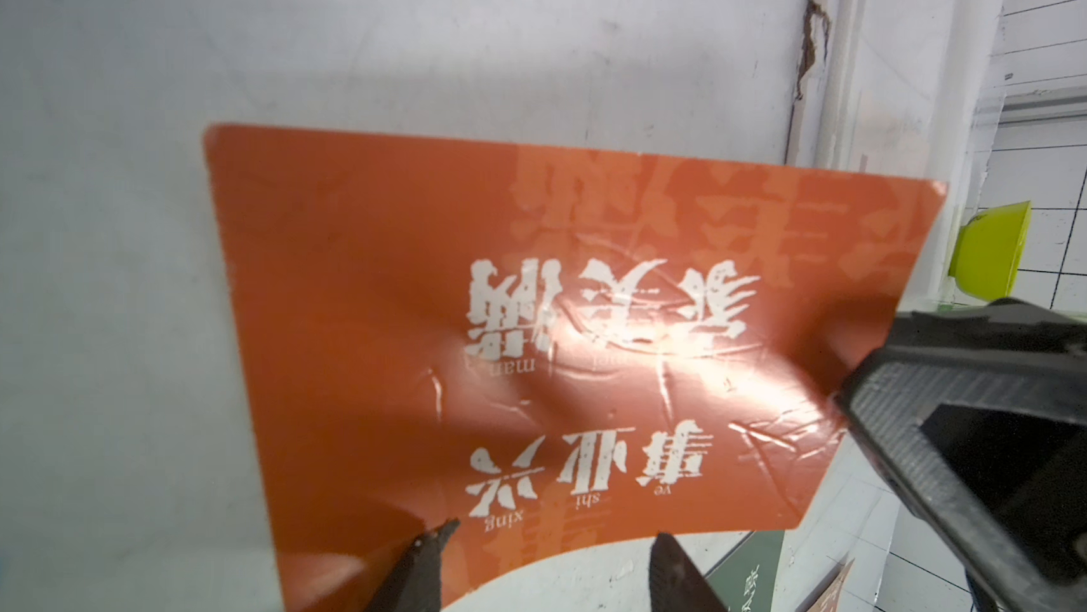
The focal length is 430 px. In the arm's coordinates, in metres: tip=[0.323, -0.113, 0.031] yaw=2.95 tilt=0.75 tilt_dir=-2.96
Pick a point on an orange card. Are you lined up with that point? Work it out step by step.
Orange card: pixel (550, 344)
Where the gripper would land if lowered straight down: (507, 531)
Offset right in the image ≈ 0.005 m
Offset up in the image ≈ 0.045 m
Image right, in the arm's axes = (cos(yaw), sin(yaw)) = (cos(2.95), sin(2.95)) = (-0.982, 0.190)
Image up, in the arm's axes = (-sin(yaw), cos(yaw)) = (-0.190, -0.982)
Move = offset right · image right + offset up · image up = 0.005 · (-0.982, 0.190) + 0.045 · (-0.190, -0.982) = (-0.013, -0.043) m
Target = tip + move = (0.323, -0.113) + (-0.013, -0.043) = (0.310, -0.156) m
Distance to move = √((-0.013)² + (-0.043)²) = 0.045 m
Lined up (within 0.02 m)? 0.045 ≥ 0.02, so no
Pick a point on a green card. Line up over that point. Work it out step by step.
Green card: pixel (741, 579)
Where the gripper would land if lowered straight down: (507, 531)
Offset right in the image ≈ 0.164 m
Offset up in the image ≈ -0.117 m
Image right, in the arm's axes = (cos(yaw), sin(yaw)) = (cos(2.95), sin(2.95)) = (-0.982, 0.190)
Image up, in the arm's axes = (-sin(yaw), cos(yaw)) = (-0.190, -0.982)
Move = offset right · image right + offset up · image up = 0.164 · (-0.982, 0.190) + (-0.117) · (-0.190, -0.982) = (-0.139, 0.146) m
Target = tip + move = (0.323, -0.113) + (-0.139, 0.146) = (0.184, 0.033) m
Distance to move = √((-0.139)² + 0.146²) = 0.202 m
Lined up before the move (within 0.02 m)? 0.202 ≥ 0.02, so no
